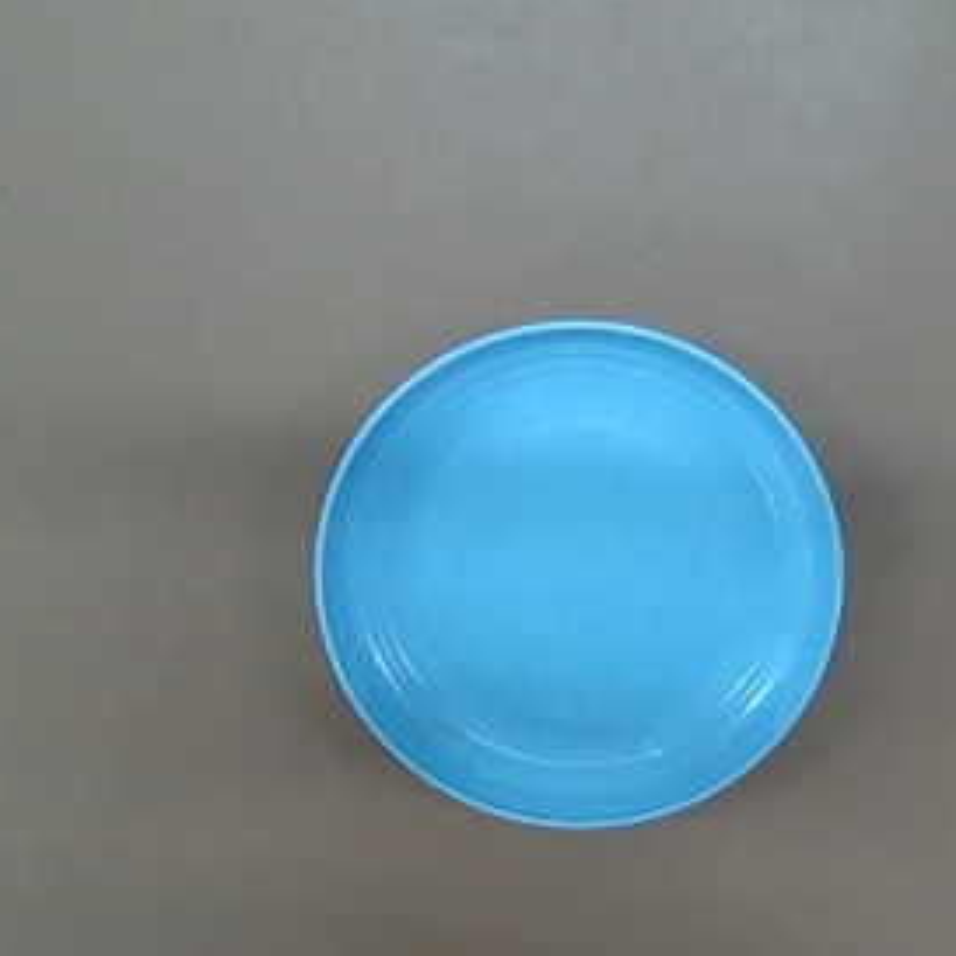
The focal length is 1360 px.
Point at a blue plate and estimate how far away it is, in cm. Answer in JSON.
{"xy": [583, 541], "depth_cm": 52.4}
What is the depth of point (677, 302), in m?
0.503
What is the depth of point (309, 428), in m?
0.517
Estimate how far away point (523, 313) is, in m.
0.505
